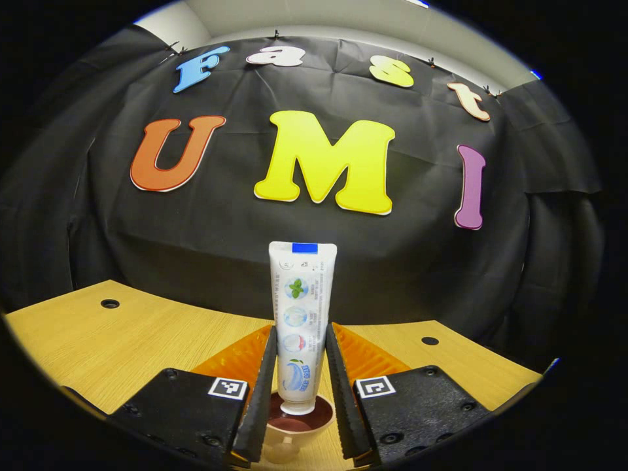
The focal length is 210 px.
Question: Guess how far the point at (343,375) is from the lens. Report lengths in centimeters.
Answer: Its depth is about 7.2 centimeters.

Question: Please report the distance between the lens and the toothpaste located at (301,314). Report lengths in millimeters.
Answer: Roughly 111 millimeters from the viewpoint.

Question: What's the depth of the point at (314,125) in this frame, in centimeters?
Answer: It's roughly 49.0 centimeters from the lens.

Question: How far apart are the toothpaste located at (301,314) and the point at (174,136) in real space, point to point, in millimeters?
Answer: Somewhere around 645 millimeters.

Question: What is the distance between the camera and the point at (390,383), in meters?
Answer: Close to 0.057 meters.

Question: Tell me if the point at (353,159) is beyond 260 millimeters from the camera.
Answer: yep

